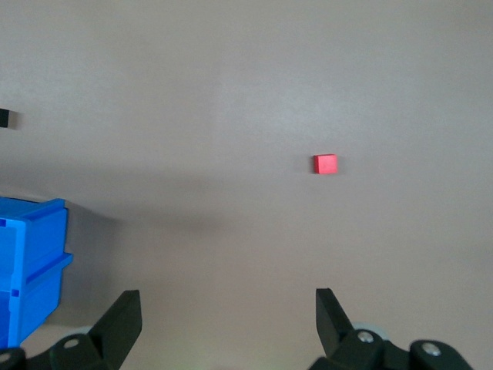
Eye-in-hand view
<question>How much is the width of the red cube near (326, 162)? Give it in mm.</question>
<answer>42 millimeters</answer>
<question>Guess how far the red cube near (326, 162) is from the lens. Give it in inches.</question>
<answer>22.5 inches</answer>
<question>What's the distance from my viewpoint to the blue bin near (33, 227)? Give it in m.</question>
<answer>0.497 meters</answer>
